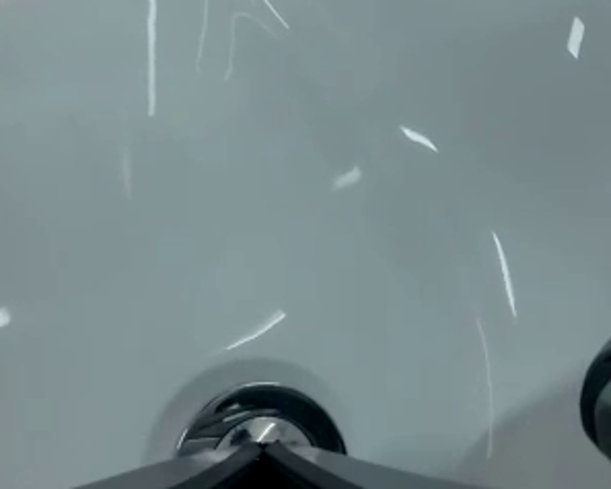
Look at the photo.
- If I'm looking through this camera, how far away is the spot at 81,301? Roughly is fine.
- Roughly 3 inches from the viewpoint.
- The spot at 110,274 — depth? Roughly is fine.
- The spot at 110,274 sits about 4 inches away.
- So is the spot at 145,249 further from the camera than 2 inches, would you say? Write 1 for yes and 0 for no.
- 1
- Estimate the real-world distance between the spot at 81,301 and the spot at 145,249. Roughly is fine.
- I get 1 inch.
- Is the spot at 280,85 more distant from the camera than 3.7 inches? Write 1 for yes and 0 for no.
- 1
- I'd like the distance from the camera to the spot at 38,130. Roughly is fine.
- About 4 inches.
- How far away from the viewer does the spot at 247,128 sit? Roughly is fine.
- It's 6 inches away.
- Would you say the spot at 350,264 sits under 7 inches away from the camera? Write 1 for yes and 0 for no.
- 1
